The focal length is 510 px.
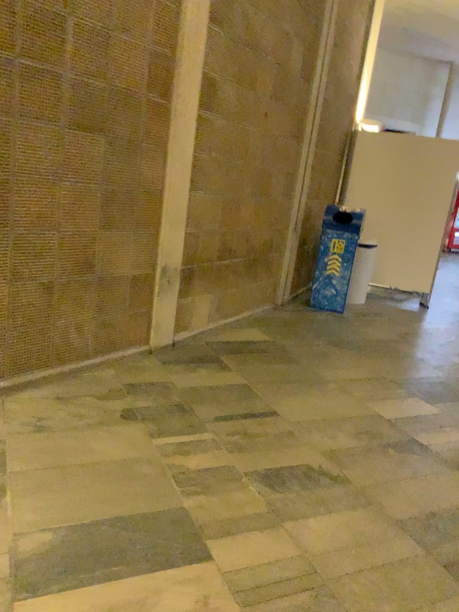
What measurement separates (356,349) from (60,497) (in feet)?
9.08

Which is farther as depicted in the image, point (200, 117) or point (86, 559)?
point (200, 117)

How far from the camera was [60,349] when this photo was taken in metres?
2.81

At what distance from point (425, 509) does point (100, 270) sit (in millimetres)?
2024

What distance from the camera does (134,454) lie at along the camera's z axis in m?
2.17

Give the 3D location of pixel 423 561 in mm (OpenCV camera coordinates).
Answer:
(676, 913, 1761)

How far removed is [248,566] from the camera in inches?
63.9

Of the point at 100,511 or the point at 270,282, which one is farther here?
the point at 270,282

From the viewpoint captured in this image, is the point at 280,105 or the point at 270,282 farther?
the point at 270,282

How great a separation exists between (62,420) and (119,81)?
176 cm

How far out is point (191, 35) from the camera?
2949 mm

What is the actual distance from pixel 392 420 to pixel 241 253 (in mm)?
1912

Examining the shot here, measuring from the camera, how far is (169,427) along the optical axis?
2438 mm

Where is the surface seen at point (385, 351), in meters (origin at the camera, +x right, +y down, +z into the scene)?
(1.26, 0.42, 4.08)

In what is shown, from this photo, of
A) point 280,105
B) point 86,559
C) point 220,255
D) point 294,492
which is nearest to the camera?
point 86,559

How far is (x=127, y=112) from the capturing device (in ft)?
9.06

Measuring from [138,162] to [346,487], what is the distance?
2038 mm

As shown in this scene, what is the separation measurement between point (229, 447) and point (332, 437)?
1.85 ft

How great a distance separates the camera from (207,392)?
2.90 meters

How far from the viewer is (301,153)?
476 cm

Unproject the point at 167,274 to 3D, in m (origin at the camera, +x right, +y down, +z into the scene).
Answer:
(-0.40, -0.16, 3.33)

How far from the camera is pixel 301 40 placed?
14.0 feet

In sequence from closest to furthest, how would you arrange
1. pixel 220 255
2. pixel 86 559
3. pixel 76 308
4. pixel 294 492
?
pixel 86 559 → pixel 294 492 → pixel 76 308 → pixel 220 255
